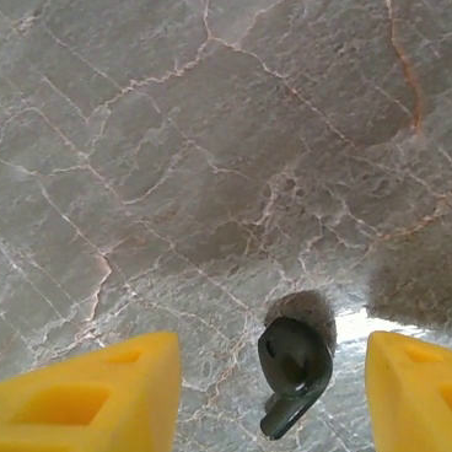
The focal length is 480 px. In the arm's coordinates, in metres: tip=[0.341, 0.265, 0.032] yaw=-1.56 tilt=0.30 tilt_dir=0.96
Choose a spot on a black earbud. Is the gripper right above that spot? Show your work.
Black earbud: at (295, 356)
Where the gripper would land: (284, 324)
Error right in the image: about 0.003 m
Error up in the image: about -0.005 m
Image right, in the arm's axes = (cos(yaw), sin(yaw)) = (cos(-1.56), sin(-1.56)) = (0.011, -1.000)
Image up, in the arm's axes = (-sin(yaw), cos(yaw)) = (1.000, 0.011)
Move = error right * image right + error up * image up = 0.003 * (0.011, -1.000) + (-0.005) * (1.000, 0.011) = (-0.005, -0.003) m
New position = tip + move = (0.341, 0.265) + (-0.005, -0.003) = (0.336, 0.262) m
Length of the move = sqrt((-0.005)^2 + (-0.003)^2) = 0.006 m
Lined up (within 0.02 m)? 0.006 < 0.02, so yes
